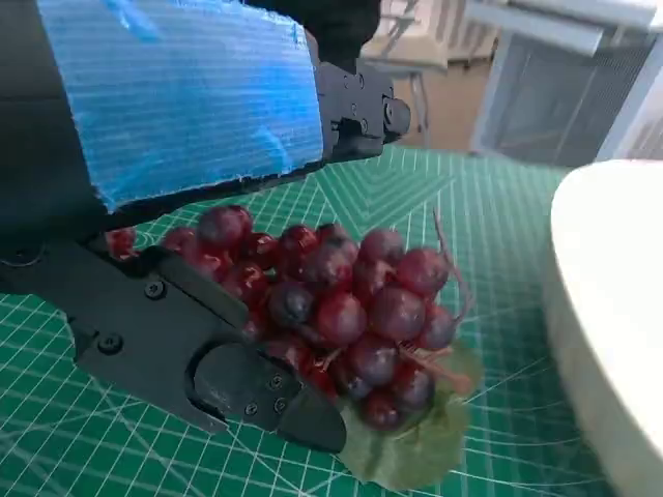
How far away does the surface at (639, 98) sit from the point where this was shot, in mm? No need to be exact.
1303 millimeters.

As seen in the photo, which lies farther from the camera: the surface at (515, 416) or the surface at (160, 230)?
The surface at (160, 230).

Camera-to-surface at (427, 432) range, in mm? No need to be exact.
150 millimeters.

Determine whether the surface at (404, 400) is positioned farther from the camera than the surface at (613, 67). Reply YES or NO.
NO.

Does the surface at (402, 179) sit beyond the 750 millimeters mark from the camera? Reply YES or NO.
NO.

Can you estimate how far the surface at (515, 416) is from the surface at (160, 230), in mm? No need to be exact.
211 millimeters.

